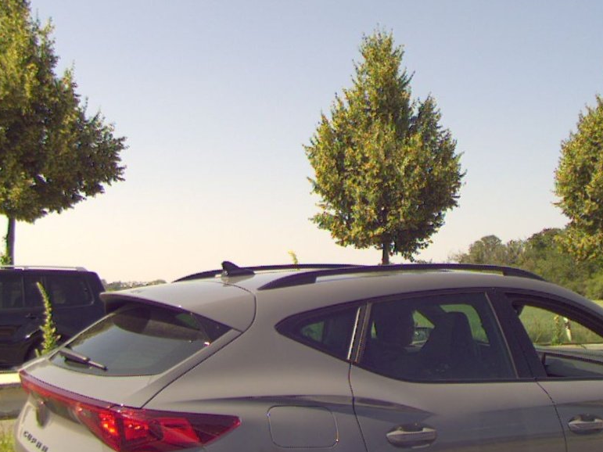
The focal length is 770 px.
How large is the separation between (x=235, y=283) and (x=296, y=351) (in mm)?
358

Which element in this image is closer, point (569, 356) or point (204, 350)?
point (204, 350)

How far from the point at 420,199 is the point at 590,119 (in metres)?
11.3

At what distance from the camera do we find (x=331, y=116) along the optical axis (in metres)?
26.0

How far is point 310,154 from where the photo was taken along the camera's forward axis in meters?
26.3

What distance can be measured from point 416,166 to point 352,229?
8.96 feet

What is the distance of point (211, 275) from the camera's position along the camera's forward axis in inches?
126

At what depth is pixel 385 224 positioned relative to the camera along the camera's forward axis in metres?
24.3

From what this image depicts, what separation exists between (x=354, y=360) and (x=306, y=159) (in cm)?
2213

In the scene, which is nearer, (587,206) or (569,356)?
(569,356)

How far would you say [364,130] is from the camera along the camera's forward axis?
2454cm

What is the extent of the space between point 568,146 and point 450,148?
28.4ft

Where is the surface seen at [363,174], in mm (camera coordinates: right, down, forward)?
(1882, -1491, 23881)

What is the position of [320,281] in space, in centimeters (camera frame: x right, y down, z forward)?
(7, 21, 301)

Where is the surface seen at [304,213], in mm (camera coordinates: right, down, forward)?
(72, -393, 25706)

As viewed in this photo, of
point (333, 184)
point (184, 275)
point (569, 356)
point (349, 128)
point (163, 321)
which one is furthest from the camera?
point (349, 128)

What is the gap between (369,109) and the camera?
1021 inches

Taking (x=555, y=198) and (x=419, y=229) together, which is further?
(x=555, y=198)

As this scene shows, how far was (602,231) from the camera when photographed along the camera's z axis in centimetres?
3140

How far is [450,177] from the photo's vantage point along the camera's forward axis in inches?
1010

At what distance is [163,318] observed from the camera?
2820 mm

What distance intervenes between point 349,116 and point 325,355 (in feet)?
78.3

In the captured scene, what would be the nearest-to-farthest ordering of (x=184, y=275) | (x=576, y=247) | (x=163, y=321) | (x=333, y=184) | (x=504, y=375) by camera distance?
(x=163, y=321) < (x=504, y=375) < (x=184, y=275) < (x=333, y=184) < (x=576, y=247)
